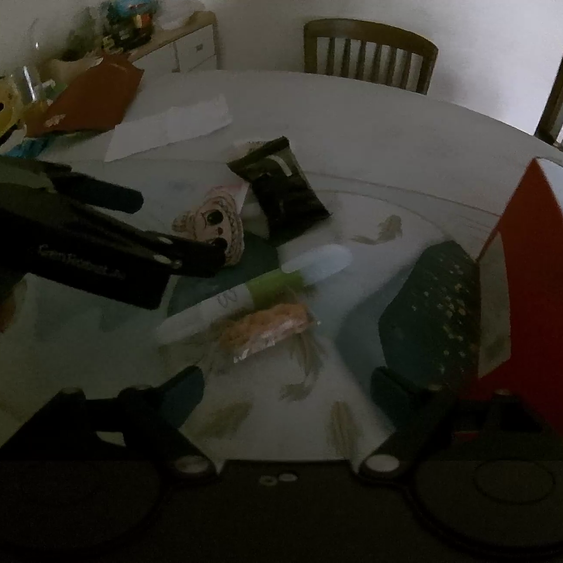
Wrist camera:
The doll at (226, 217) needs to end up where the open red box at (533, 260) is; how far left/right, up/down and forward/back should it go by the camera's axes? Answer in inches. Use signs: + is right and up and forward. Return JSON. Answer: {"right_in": 7.0, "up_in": -1.3, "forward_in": -2.7}
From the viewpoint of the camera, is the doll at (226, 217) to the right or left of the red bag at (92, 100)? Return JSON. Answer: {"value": "right"}
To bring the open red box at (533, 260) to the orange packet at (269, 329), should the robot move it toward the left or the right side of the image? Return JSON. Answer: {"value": "left"}
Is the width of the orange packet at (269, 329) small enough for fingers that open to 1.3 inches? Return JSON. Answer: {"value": true}
